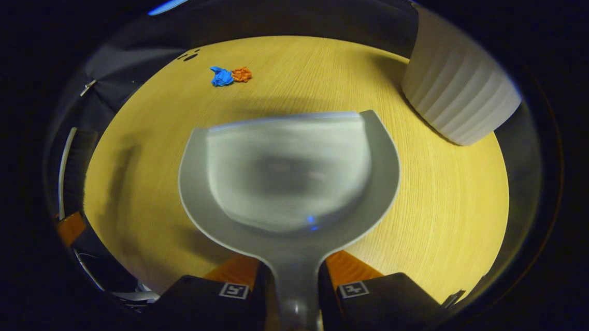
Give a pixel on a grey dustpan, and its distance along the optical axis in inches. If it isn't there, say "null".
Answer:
(290, 173), 6 inches
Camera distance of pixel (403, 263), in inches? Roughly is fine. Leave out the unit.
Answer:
5
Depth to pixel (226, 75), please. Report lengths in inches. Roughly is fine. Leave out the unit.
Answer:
8
